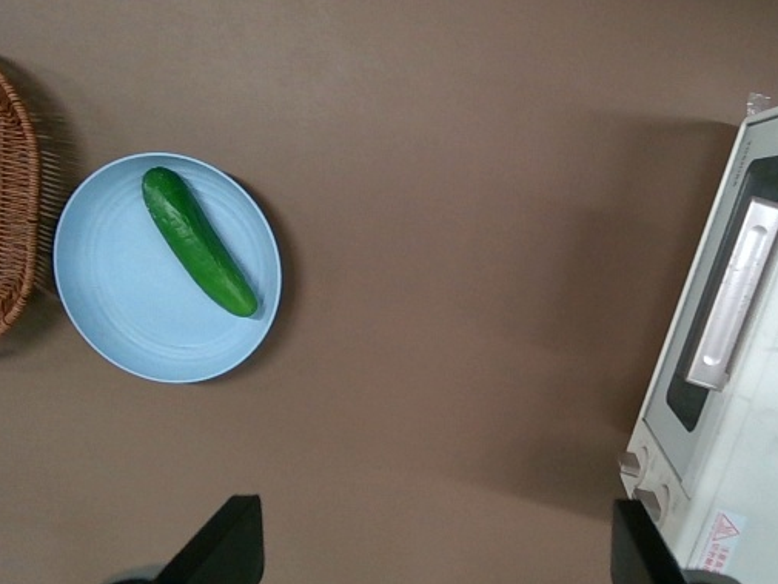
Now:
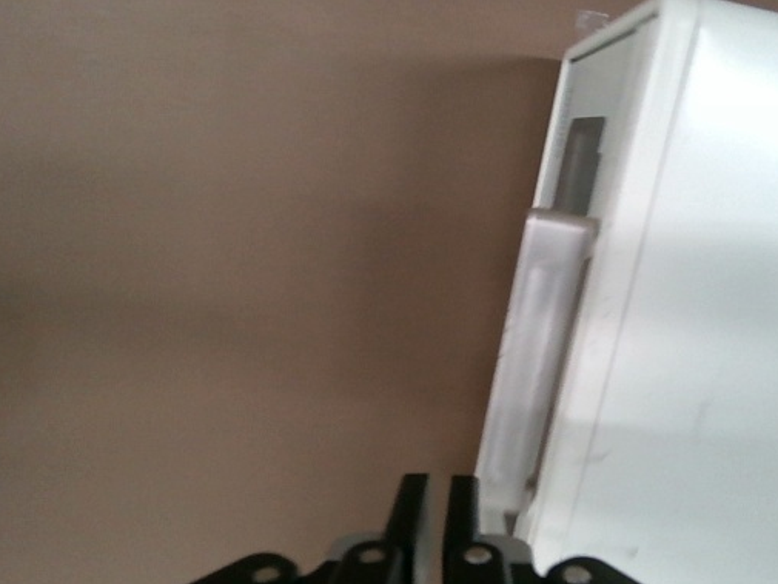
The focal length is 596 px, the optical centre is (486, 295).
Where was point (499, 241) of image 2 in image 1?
[674, 246]
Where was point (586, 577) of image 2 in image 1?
on the gripper
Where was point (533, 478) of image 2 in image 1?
[731, 364]
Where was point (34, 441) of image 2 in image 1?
[322, 350]
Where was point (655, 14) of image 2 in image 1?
out of view
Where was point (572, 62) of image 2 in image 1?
[749, 125]
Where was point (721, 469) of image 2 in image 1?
out of view
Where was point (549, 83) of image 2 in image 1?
[725, 140]
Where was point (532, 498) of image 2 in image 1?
[727, 380]
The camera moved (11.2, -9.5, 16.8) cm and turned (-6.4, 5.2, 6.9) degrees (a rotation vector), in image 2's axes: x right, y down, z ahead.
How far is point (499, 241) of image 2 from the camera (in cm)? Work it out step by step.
Match in image 1: (674, 246)
Lens distortion: small
With the camera's turn undone = (674, 246) rotated by (6.4, -5.2, -6.9) degrees = (608, 161)
Disparity in x = 608 - 499 = 109 px
Pixels from centre = 608 - 486 = 122 px
Depth = (focal length * move right - pixels from centre * move ahead) / disparity = (596 * 11.2 - 122 * 16.8) / 109 = (6675.2 - 2049.6) / 109 = 4625.6 / 109 = 42.4 cm
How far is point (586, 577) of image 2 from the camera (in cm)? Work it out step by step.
Match in image 1: it moves with the camera, so can't triangulate
Estimated depth ≈ 10.1 cm
